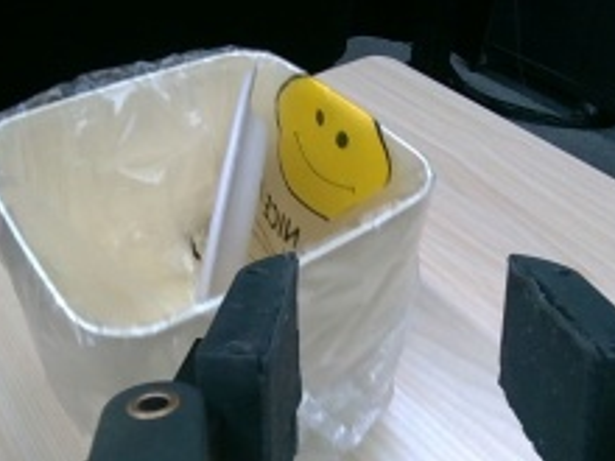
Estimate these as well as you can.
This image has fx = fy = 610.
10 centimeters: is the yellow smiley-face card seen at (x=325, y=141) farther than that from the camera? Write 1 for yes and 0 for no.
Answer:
1
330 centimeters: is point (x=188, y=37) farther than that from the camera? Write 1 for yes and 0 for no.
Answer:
0
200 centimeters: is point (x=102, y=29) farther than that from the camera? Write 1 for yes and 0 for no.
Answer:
0
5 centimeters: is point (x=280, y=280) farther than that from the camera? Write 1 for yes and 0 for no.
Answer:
1
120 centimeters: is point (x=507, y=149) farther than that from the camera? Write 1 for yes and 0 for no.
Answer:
0
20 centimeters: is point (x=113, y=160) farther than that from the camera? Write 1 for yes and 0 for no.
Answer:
1
